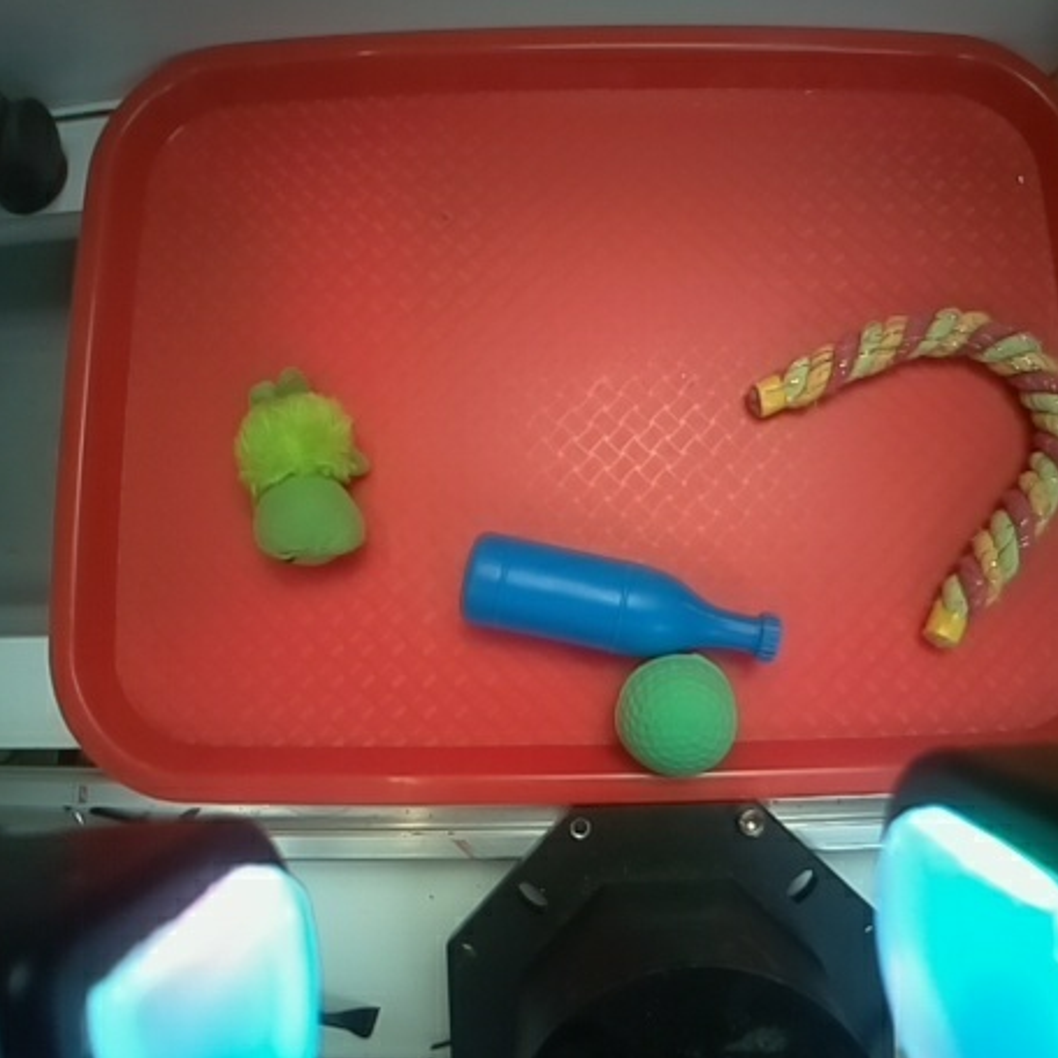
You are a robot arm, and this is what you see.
Question: If the camera were level and pointing due south, would the plush turtle be toward the west or east?
Answer: east

Question: If the green ball were mistakenly moved to exactly where the plush turtle is, would it shift to the left or right?
Answer: left

